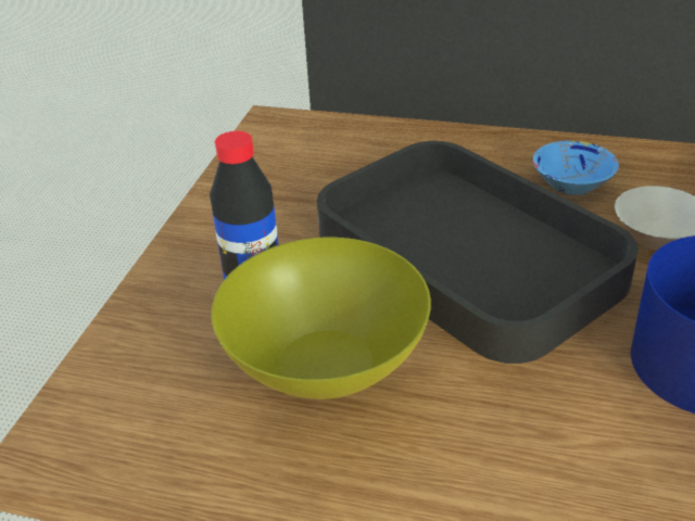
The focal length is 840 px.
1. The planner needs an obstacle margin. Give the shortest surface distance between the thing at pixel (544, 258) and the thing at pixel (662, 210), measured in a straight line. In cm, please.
1.9 cm
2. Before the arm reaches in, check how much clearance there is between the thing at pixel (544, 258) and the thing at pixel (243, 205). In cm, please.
6.7 cm
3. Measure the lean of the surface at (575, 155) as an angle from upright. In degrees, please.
38 deg
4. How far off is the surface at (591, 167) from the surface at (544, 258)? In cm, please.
17.5 cm
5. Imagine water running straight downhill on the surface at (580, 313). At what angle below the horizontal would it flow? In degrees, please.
90 deg
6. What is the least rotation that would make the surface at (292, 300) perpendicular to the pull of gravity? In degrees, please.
50 deg
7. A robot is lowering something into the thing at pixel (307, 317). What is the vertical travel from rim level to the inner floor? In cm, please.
6.5 cm
